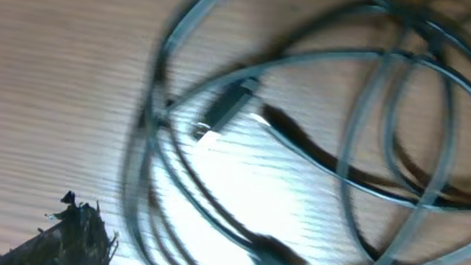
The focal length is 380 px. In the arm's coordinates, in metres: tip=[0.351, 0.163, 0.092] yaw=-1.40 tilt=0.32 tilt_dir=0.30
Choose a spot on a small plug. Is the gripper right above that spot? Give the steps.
Small plug: pixel (278, 263)
Going straight down, the gripper lands at: (295, 141)
Gap right in the image ≈ -0.008 m
Gap up in the image ≈ -0.068 m
Image right, in the arm's axes = (cos(yaw), sin(yaw)) = (cos(-1.40), sin(-1.40)) = (0.170, -0.985)
Image up, in the arm's axes = (-sin(yaw), cos(yaw)) = (0.985, 0.170)
Move = gap right × image right + gap up × image up = -0.008 × (0.170, -0.985) + (-0.068) × (0.985, 0.170) = (-0.068, -0.004) m
Target = tip + move = (0.351, 0.163) + (-0.068, -0.004) = (0.283, 0.159) m
Distance to move = √((-0.068)² + (-0.004)²) = 0.068 m
Lined up (within 0.02 m)? 0.068 ≥ 0.02, so no
